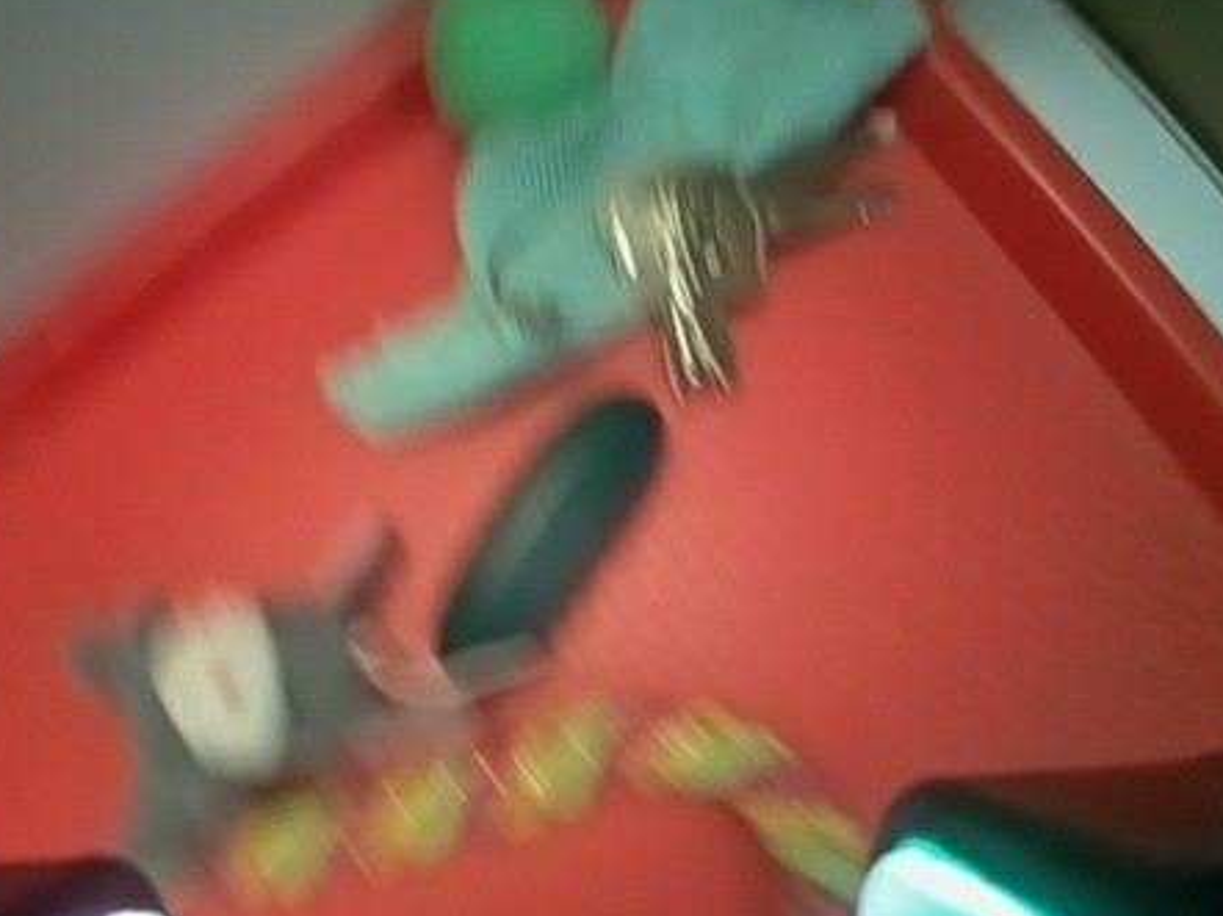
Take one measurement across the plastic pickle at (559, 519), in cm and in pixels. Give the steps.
Actual span ≈ 7.0 cm
Edge pixels: (471, 652), (641, 397)
Apparent span = √((641 − 471)² + (652 − 397)²) = 306 px
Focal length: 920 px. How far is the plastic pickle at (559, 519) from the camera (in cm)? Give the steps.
Distance = focal length × actual span ÷ apparent span = 920 × 7.0 ÷ 306 = 21.0 cm
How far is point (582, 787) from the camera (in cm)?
21.3
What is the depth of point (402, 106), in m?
0.222
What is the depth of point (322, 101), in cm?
21.8
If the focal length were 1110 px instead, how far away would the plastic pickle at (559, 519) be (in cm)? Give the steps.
Distance = focal length × actual span ÷ apparent span = 1110 × 7.0 ÷ 306 = 25.4 cm
